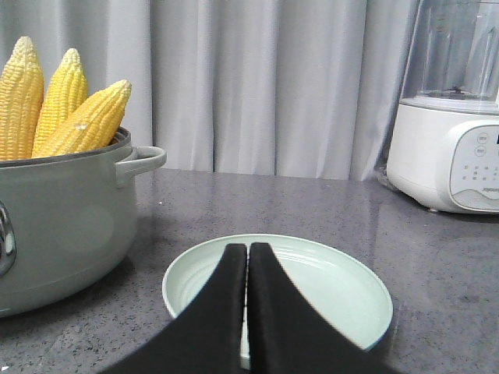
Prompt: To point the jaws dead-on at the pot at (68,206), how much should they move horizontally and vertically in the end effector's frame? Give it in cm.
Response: left: 14 centimetres, down: 6 centimetres

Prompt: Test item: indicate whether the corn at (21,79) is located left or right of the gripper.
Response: left

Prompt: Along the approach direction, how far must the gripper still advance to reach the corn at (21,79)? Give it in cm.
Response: 33 centimetres

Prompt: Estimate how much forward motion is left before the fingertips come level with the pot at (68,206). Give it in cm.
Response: 18 centimetres

